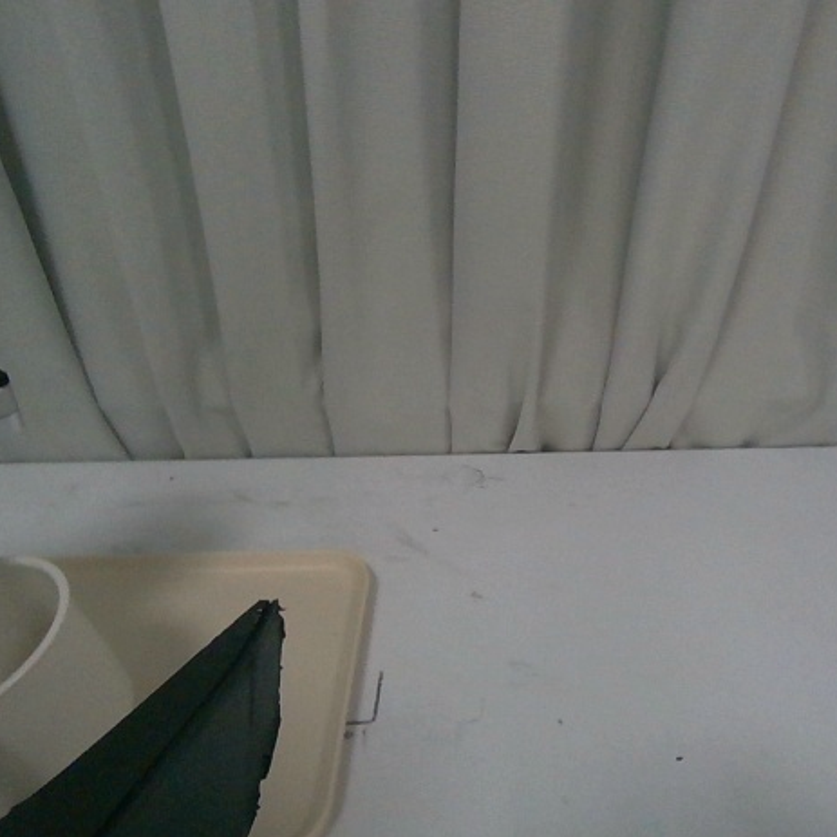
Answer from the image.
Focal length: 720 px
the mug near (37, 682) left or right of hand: left
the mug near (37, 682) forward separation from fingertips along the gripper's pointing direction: 4.6 inches
